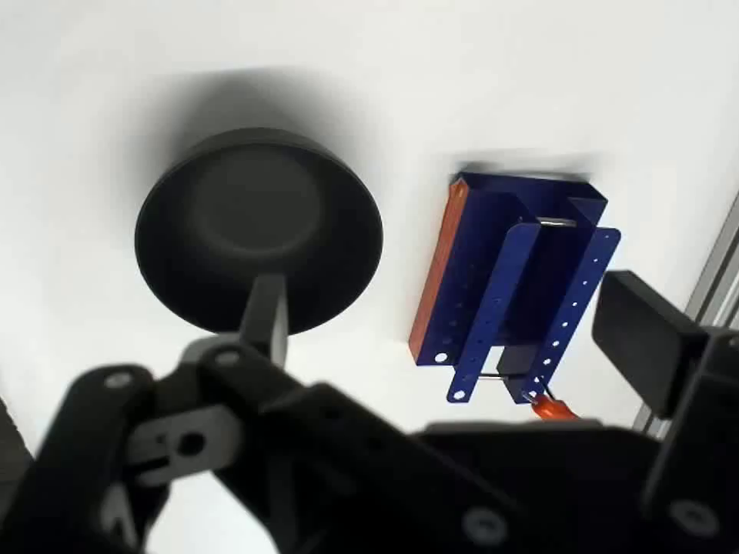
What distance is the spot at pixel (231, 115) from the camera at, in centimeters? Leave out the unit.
39.2
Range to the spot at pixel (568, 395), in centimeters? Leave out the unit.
60.8
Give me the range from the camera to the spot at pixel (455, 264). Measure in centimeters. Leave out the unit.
44.9
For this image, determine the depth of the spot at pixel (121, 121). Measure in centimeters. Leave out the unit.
38.4
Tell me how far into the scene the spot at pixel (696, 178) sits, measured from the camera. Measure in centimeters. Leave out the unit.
47.1
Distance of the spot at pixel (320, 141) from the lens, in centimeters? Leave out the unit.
41.1
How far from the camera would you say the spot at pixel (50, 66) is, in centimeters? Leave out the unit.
36.0
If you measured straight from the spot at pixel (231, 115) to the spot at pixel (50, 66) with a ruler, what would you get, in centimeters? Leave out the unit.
11.6
